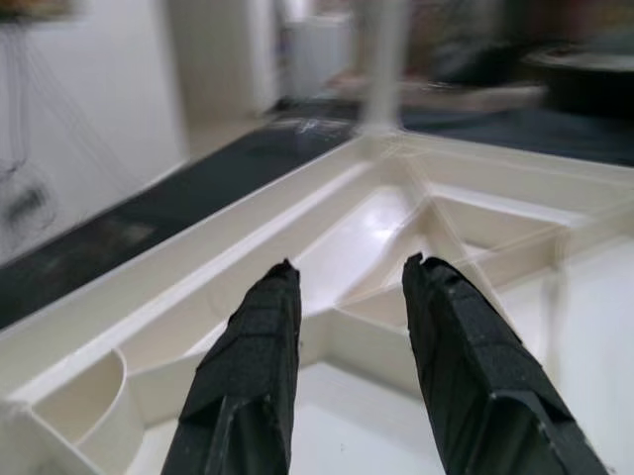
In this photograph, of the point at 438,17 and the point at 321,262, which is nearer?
the point at 321,262

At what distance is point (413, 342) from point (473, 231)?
20.2 cm

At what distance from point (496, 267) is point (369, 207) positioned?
4.82 inches

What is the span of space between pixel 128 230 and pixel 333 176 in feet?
0.575

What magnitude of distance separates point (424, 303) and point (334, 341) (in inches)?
4.69

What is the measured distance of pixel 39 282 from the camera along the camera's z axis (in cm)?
26.8

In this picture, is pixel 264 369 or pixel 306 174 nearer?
pixel 264 369

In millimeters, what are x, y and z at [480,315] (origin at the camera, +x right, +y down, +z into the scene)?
(30, 15, 72)

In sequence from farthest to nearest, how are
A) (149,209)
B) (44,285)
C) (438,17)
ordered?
(438,17) > (149,209) > (44,285)

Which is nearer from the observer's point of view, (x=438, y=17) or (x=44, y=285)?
(x=44, y=285)

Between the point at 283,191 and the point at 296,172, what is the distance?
25mm

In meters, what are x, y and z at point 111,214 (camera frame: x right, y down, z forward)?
(-0.180, -0.015, 0.358)

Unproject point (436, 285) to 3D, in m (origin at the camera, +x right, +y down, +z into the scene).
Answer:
(0.025, 0.011, 0.081)

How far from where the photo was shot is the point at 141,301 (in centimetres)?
20.8

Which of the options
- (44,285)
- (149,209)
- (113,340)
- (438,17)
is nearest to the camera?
(113,340)

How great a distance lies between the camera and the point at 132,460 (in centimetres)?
15.7

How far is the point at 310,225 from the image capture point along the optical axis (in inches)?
11.57

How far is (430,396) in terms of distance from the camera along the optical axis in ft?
0.268

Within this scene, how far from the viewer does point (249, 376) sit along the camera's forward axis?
0.204 feet

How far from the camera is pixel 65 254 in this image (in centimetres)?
30.0

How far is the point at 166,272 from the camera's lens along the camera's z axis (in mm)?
222

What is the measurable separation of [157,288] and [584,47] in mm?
1023

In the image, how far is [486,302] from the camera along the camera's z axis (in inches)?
3.08
